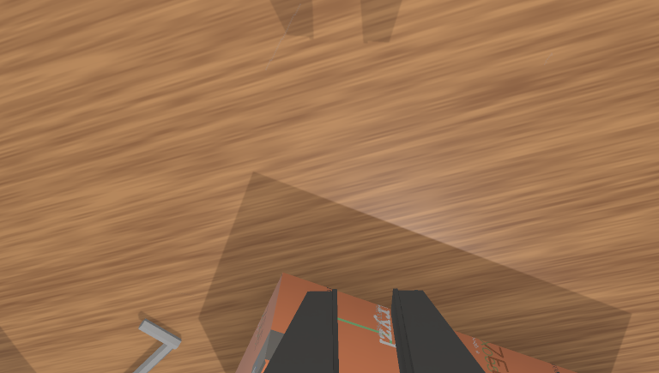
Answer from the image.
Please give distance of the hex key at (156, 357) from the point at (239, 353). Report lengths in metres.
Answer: Around 0.038 m, point to point.
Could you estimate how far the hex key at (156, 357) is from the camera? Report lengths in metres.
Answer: Close to 0.215 m.
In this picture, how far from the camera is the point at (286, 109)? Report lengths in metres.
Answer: Close to 0.155 m.
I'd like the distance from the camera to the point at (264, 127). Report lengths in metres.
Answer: I'd say 0.159 m.
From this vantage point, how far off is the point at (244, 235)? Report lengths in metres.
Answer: 0.183 m or so.
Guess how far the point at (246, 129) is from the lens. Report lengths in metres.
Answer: About 0.160 m.
